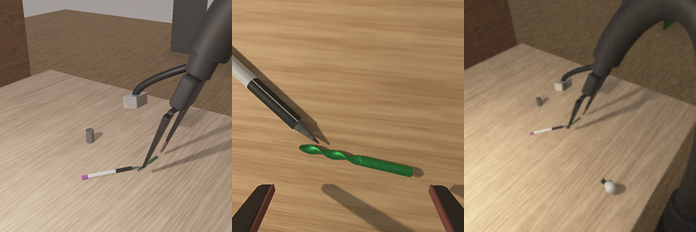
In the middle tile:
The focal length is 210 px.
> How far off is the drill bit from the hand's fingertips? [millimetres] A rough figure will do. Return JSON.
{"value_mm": 15}
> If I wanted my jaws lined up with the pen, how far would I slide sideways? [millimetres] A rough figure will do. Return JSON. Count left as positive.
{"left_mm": 59}
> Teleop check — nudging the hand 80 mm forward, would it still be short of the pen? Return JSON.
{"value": false}
